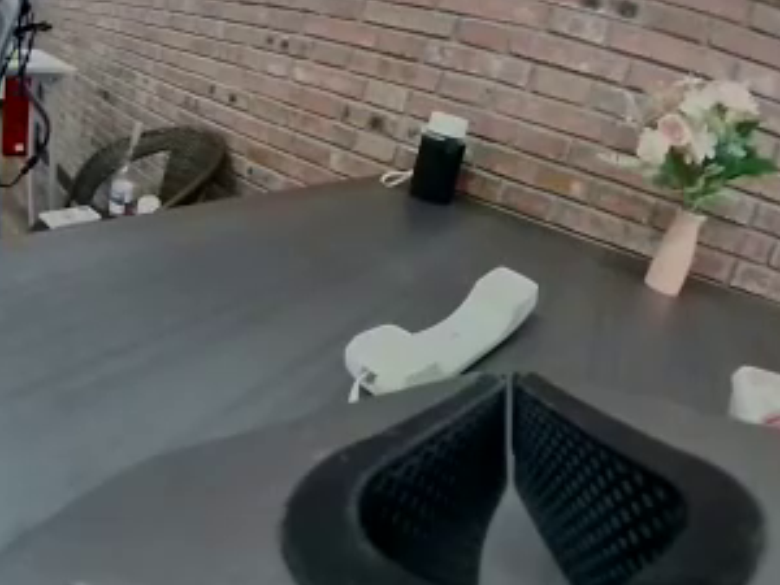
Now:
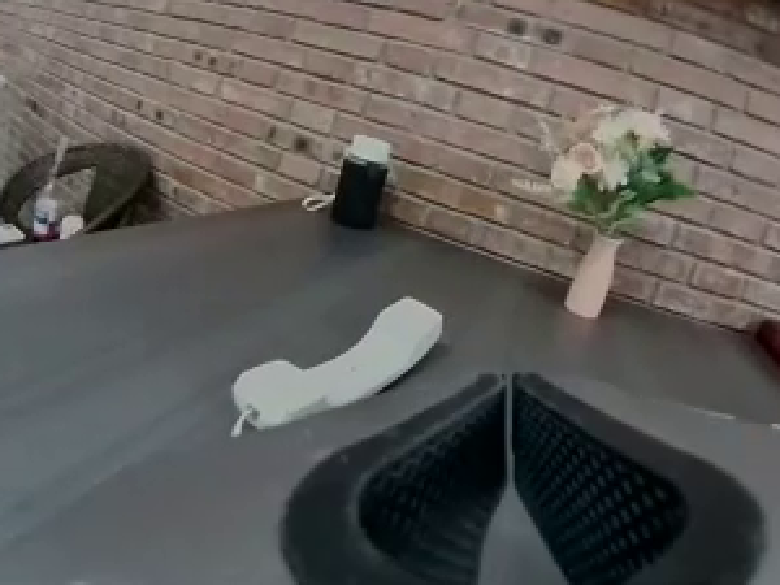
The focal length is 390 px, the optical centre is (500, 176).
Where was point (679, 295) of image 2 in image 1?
[758, 275]
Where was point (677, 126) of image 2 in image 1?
[759, 100]
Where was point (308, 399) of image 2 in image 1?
[423, 363]
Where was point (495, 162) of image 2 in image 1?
[572, 138]
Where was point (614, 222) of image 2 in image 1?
[700, 197]
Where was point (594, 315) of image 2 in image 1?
[674, 293]
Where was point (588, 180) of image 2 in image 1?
[676, 154]
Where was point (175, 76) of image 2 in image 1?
[247, 60]
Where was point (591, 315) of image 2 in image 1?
[672, 293]
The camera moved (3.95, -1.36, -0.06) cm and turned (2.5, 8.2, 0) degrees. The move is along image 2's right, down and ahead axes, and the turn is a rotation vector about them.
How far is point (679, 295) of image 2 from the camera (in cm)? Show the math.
Match in image 1: (758, 275)
Lens distortion: too large to triangulate
Estimated depth ≈ 71.5 cm
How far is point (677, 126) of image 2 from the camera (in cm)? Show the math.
Match in image 1: (759, 100)
Lens distortion: too large to triangulate
Estimated depth ≈ 70.6 cm
